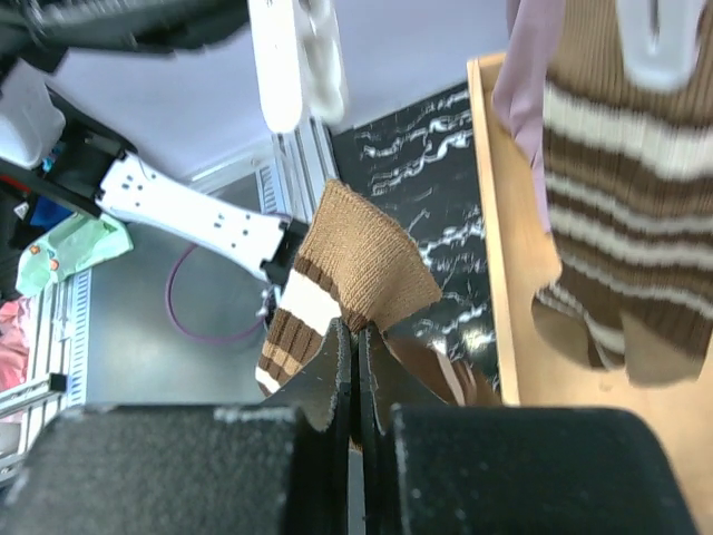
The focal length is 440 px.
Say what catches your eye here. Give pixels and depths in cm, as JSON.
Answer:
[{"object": "free clip", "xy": [295, 61], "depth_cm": 10.3}, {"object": "loose sock", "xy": [354, 262], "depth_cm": 13.7}]

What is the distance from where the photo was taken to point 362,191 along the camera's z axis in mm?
635

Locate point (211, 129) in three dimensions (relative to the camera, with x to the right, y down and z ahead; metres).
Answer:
(-0.238, -0.226, 0.690)

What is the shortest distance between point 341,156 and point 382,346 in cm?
59.3

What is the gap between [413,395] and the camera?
0.083m

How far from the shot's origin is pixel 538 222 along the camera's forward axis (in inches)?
20.74

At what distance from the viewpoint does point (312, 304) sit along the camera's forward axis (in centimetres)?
15.4

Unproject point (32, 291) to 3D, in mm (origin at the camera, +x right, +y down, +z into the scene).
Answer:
(-572, 33, 751)

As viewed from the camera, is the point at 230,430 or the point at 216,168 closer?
the point at 230,430

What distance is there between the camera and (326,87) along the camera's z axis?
0.375ft

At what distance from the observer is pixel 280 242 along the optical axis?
452mm

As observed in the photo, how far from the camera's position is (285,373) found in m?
0.163

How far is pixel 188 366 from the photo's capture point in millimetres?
616

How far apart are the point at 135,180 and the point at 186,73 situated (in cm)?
23.2

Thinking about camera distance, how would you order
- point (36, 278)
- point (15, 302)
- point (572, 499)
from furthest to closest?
point (15, 302), point (36, 278), point (572, 499)

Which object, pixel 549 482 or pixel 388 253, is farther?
pixel 388 253

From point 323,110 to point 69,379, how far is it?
74.6 cm

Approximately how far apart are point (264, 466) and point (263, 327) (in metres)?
0.585
